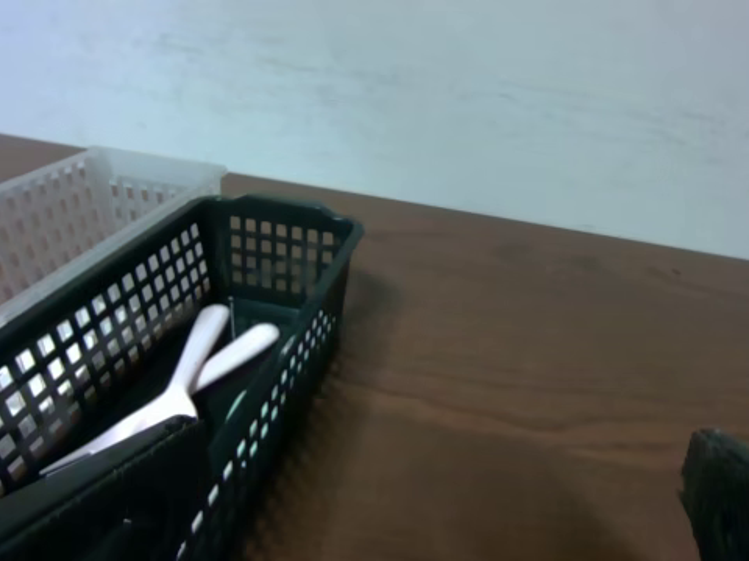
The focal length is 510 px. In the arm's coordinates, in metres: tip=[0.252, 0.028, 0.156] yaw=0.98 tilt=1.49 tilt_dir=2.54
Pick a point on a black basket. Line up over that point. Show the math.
Black basket: at (250, 254)
Where the gripper would land: below the picture
Gap right in the picture ≈ -0.141 m
Gap up in the picture ≈ 0.281 m
Picture right, in the arm's axes = (cos(yaw), sin(yaw)) = (cos(0.98), sin(0.98)) = (0.557, 0.830)
Picture up, in the arm's axes = (-sin(yaw), cos(yaw)) = (-0.830, 0.557)
Move = gap right · picture right + gap up · picture up = -0.141 · (0.557, 0.830) + 0.281 · (-0.830, 0.557) = (-0.312, 0.039) m
Target = tip + move = (0.252, 0.028) + (-0.312, 0.039) = (-0.060, 0.067) m
Length of the move = √((-0.312)² + 0.039²) = 0.314 m
Lined up to begin with (within 0.02 m)? 0.314 ≥ 0.02, so no
